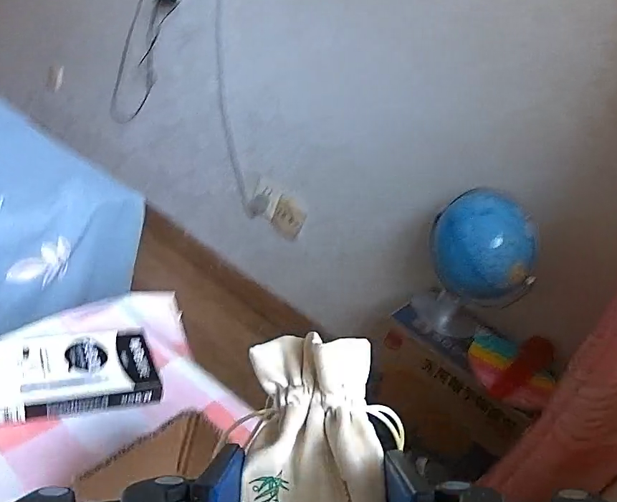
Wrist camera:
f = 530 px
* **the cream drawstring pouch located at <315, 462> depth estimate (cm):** 14
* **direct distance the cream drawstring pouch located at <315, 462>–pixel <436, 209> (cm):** 104
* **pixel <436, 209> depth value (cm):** 113
